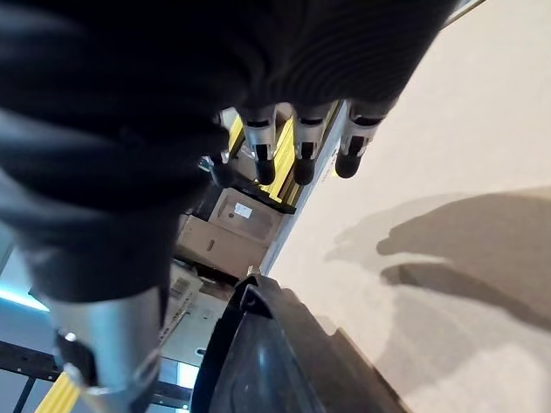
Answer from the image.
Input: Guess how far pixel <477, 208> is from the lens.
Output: Estimated at 0.137 meters.
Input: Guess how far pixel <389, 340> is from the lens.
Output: Estimated at 0.141 meters.
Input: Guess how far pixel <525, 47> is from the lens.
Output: Estimated at 0.159 meters.
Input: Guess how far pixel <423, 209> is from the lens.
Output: Estimated at 0.169 meters.
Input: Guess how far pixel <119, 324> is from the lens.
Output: Estimated at 0.064 meters.
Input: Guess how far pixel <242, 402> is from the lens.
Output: Estimated at 0.147 meters.
